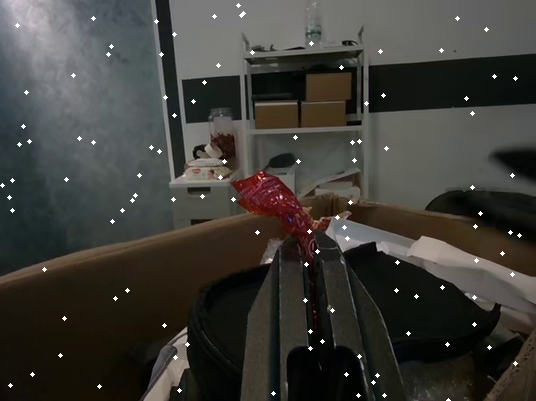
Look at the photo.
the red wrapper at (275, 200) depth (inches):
3.5
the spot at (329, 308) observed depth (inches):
2.9
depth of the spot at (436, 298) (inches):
9.2
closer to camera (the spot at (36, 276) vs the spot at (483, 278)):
spot at (36, 276)
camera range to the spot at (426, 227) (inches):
15.8
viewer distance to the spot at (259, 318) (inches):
2.9
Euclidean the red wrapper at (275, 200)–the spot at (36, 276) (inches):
9.9
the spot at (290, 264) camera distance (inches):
3.4
